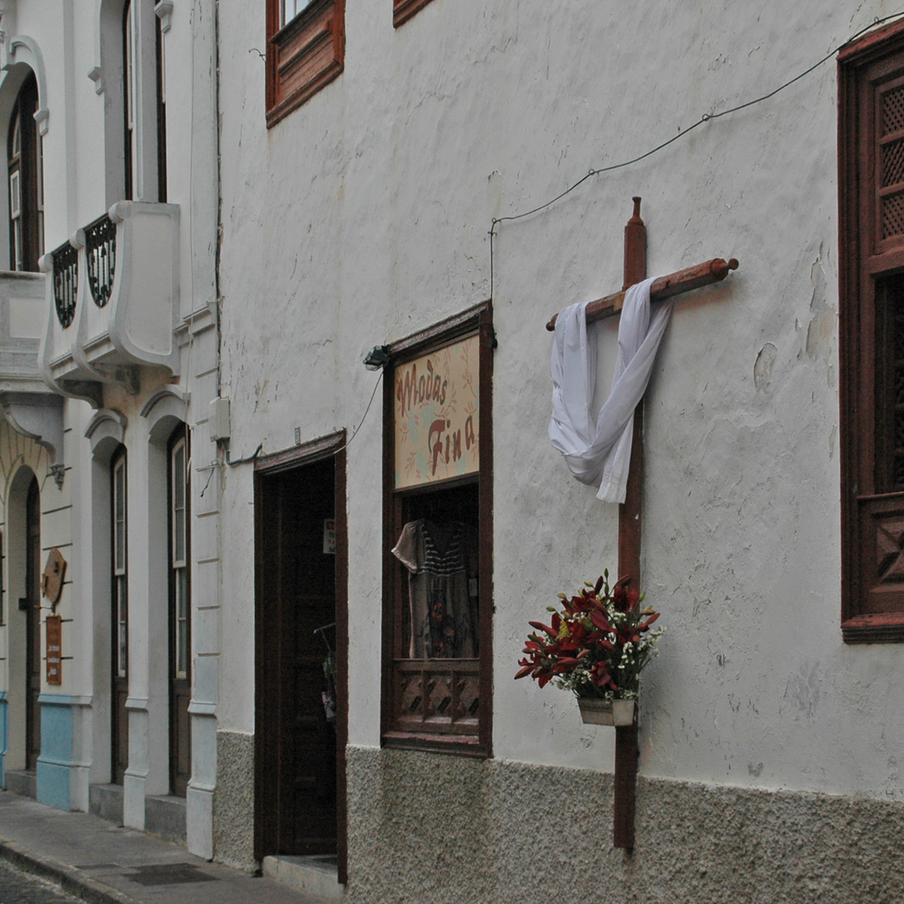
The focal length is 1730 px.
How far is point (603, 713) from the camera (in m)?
7.535
